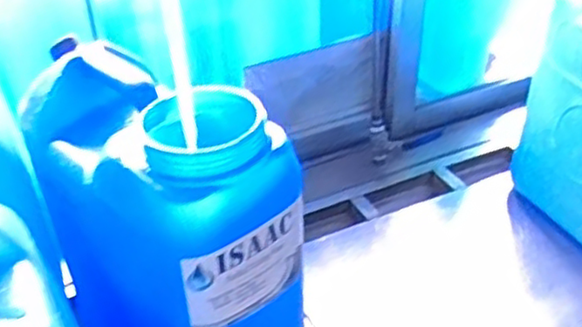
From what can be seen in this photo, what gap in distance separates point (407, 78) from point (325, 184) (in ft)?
0.839

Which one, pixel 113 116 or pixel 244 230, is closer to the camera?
pixel 244 230

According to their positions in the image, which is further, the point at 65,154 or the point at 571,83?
the point at 571,83

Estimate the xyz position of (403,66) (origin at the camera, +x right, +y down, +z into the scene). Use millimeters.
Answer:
(208, -179, 1311)

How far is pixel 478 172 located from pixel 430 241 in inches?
11.14

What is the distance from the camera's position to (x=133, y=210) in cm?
60.6

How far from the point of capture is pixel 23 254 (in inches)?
22.39

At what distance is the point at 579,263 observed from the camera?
1075 mm

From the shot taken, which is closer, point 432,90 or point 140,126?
point 140,126

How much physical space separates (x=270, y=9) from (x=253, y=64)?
0.103 metres

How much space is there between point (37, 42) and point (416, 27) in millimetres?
652

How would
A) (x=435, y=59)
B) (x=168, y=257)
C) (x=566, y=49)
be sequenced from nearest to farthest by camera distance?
(x=168, y=257)
(x=566, y=49)
(x=435, y=59)

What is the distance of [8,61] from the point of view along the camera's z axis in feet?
3.535

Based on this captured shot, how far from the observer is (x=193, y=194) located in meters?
0.571

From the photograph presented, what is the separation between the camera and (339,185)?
1356 millimetres

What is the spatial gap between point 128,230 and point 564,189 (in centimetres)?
72.1

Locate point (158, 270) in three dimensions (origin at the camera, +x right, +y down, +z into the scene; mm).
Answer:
(-122, 99, 619)

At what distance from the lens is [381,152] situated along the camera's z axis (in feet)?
4.285

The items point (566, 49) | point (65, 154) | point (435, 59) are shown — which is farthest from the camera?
point (435, 59)

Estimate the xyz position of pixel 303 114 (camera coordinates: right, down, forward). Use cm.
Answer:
(2.2, -9.0, 129.5)

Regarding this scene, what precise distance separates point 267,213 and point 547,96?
0.608 metres

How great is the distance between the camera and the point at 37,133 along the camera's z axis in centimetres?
72.4

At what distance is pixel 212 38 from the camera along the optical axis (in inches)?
48.16
